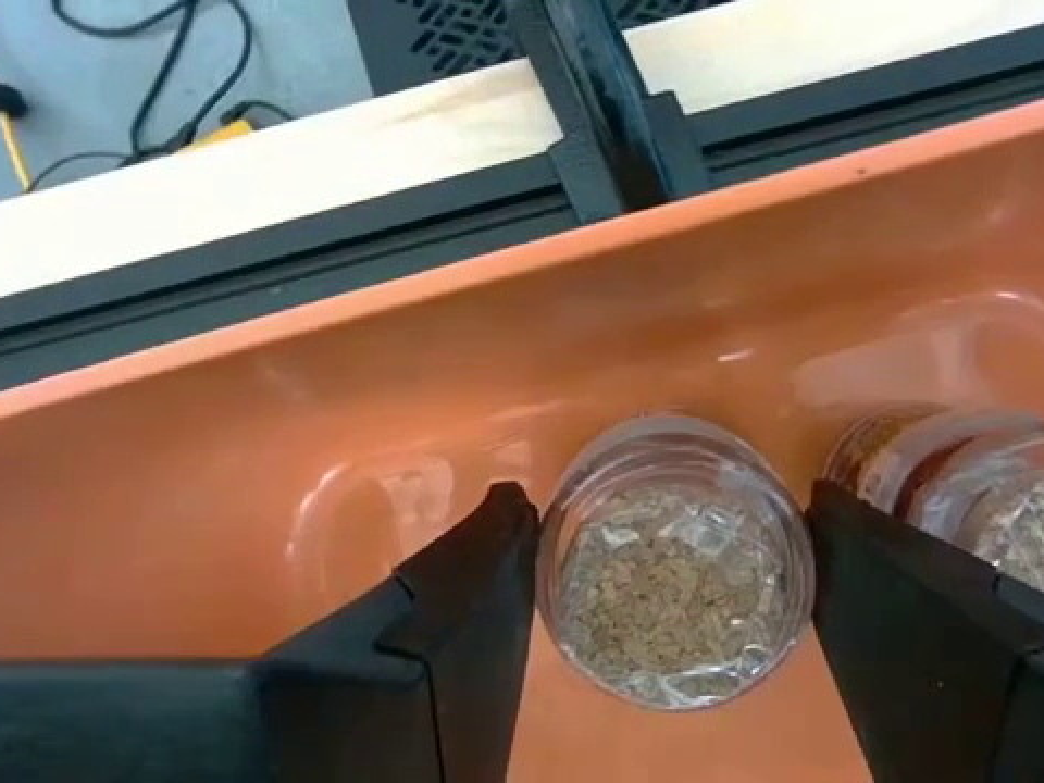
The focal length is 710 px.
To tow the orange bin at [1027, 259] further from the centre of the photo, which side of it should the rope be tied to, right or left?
right
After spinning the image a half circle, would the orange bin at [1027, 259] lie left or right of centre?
left
